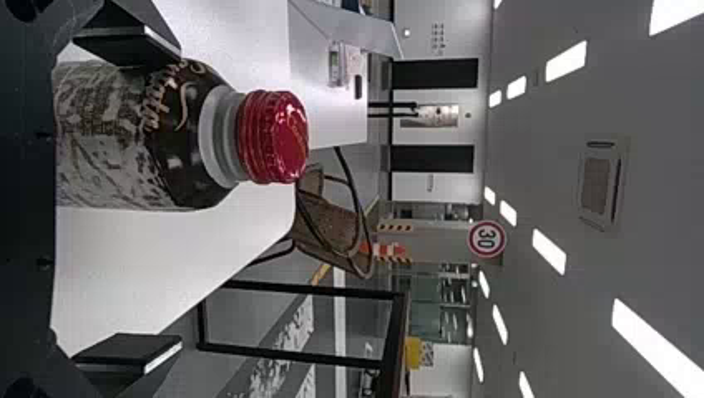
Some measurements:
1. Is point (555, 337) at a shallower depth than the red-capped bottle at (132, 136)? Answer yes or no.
No
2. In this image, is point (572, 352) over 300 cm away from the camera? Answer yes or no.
Yes
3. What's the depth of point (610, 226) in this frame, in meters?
3.292
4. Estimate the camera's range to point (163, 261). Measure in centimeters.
26.0
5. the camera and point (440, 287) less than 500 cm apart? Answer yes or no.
No
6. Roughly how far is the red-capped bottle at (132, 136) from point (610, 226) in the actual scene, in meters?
3.991
